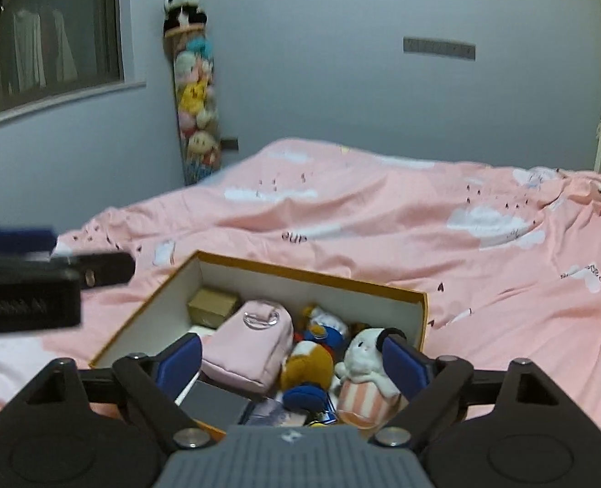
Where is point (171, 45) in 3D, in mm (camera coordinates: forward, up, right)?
(1820, 1278, -814)

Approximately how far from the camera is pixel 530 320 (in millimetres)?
328

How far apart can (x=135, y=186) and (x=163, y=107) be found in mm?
543

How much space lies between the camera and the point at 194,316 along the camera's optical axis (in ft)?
1.42

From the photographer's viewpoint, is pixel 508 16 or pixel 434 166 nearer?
pixel 434 166

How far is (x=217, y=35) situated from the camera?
6.068ft

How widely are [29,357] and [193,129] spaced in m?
1.99

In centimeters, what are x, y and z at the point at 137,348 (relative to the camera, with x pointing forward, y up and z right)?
(34.3, -11.7, -18.4)

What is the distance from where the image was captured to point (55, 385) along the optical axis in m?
0.07

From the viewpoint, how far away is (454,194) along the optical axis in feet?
2.27

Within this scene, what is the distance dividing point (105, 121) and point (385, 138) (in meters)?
1.55

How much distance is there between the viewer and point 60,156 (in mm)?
1253

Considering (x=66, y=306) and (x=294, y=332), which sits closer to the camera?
(x=66, y=306)

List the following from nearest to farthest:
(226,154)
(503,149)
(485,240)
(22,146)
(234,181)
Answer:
(485,240), (234,181), (22,146), (503,149), (226,154)

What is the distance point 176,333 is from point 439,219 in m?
0.53

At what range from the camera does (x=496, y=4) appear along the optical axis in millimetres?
1326

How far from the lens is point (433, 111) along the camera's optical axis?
1.75 meters
